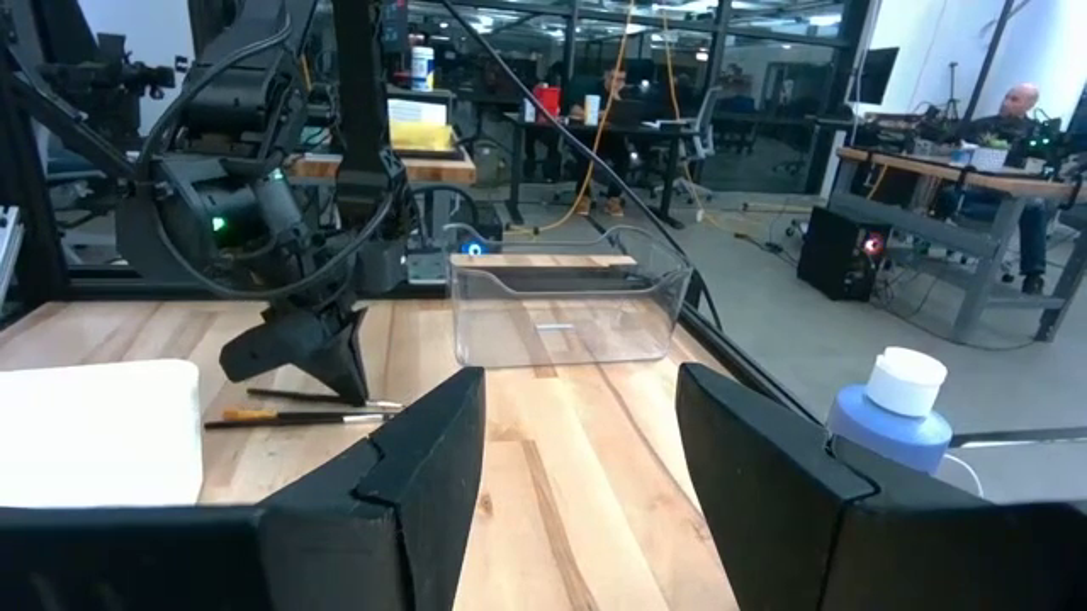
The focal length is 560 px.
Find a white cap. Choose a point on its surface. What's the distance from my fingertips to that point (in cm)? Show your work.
Where the fingertips would meet: at (594, 395), depth ≈ 10.9 cm
White cap: at (907, 379), depth ≈ 24.3 cm
Ahead = object depth - fingertip depth = 24.3 - 10.9 = 13.4 cm
Right of the fingertips ≈ 15.2 cm
Down from the fingertips ≈ 1.6 cm
Total distance = √(ahead² + right² + down²) = √(13.4² + 15.2² + 1.6²) = 20.3 cm
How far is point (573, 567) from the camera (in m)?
0.33
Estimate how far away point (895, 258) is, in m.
3.16
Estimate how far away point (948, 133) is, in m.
2.98
